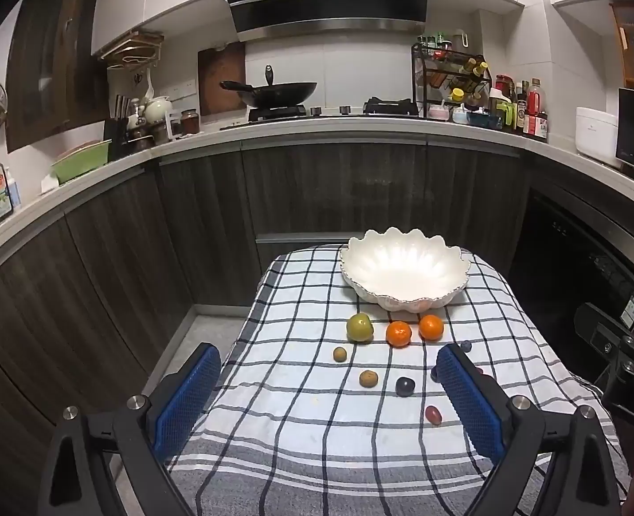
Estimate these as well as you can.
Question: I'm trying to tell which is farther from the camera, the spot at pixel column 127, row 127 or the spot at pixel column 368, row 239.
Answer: The spot at pixel column 127, row 127

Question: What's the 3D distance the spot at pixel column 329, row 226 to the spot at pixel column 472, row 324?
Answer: 58.9 centimeters

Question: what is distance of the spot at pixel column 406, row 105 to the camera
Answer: 87.2 centimeters

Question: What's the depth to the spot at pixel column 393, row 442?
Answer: 28.3 centimeters

